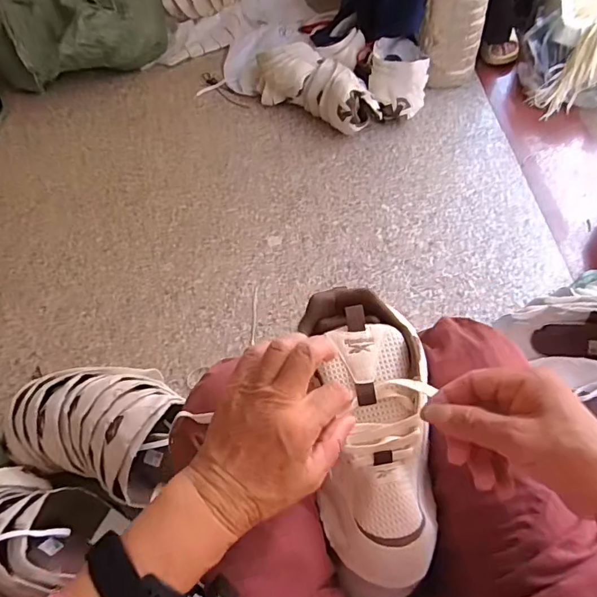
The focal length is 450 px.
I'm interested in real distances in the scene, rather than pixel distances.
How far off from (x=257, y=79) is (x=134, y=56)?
409mm

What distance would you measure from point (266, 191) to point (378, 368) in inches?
33.09

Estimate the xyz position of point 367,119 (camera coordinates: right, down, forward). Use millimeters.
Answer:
(180, -464, 1163)

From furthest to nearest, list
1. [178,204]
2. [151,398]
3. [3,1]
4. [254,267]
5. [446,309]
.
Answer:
[3,1]
[178,204]
[254,267]
[446,309]
[151,398]

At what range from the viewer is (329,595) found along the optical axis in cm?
33.4

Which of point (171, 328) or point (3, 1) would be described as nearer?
point (171, 328)

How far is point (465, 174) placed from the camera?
3.719ft

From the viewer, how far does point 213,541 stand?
0.279 metres

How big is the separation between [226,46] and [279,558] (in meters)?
1.576

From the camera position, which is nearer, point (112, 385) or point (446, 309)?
point (112, 385)

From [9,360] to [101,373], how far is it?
0.307 metres

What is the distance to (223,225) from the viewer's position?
1.078 meters

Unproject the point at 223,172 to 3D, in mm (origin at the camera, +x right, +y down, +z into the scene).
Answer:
(-196, -329, 1173)

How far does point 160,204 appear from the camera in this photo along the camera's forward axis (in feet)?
3.717

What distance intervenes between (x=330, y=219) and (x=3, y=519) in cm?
83.1

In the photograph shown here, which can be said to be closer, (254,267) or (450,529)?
(450,529)

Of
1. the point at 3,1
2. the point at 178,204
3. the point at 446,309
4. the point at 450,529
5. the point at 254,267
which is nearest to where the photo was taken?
the point at 450,529

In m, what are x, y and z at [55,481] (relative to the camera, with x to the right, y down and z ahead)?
(-0.406, 0.305, 0.745)

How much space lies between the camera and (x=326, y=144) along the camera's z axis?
122.7 cm

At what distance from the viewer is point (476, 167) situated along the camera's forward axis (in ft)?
3.754

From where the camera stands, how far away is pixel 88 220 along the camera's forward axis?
1114 millimetres

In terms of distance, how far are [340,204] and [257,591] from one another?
0.908 m

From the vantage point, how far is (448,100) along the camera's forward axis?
1.279 m
